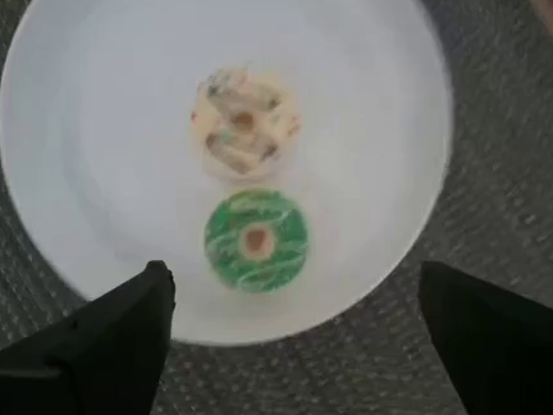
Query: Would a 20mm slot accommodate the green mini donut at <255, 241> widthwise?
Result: nope
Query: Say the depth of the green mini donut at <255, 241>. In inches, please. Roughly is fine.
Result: 7in
